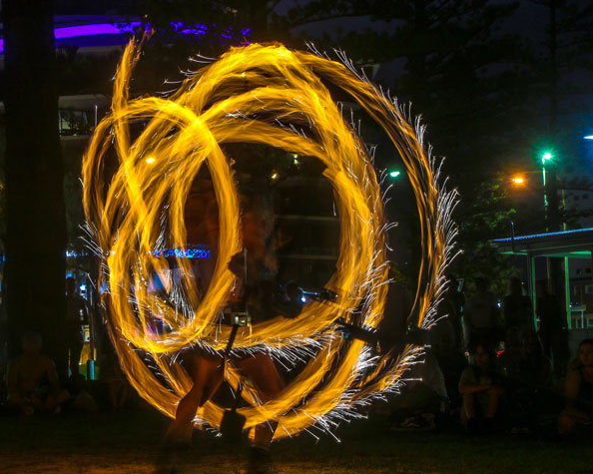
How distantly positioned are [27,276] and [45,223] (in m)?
0.84

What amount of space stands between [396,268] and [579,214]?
10418 millimetres

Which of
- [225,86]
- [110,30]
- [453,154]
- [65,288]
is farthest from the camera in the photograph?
[110,30]

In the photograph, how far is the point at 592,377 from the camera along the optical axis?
886cm

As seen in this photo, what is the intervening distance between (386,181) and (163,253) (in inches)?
1094

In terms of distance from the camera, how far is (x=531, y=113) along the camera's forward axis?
33.7 m

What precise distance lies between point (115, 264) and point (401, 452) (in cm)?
327

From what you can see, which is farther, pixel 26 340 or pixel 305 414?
pixel 26 340

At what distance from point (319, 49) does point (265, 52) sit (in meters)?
9.92

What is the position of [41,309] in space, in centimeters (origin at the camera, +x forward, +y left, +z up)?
(1352, 377, -108)

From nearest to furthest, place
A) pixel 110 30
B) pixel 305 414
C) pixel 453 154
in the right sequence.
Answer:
1. pixel 305 414
2. pixel 453 154
3. pixel 110 30

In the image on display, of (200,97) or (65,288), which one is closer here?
(200,97)

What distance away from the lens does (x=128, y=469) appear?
22.7 feet

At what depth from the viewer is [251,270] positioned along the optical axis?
6.81 meters

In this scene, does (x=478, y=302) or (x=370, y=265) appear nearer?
(x=370, y=265)

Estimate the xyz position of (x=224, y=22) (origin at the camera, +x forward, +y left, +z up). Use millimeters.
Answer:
(17790, 1397, 4138)

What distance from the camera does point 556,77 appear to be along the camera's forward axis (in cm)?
3422

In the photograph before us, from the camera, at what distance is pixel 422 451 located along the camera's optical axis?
7.97 meters

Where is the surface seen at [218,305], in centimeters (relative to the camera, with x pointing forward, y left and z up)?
(936, 80, -70)

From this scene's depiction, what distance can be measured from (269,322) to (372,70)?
1902 centimetres

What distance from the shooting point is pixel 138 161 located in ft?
31.2

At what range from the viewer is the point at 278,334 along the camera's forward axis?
9.02 m

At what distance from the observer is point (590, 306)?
129ft
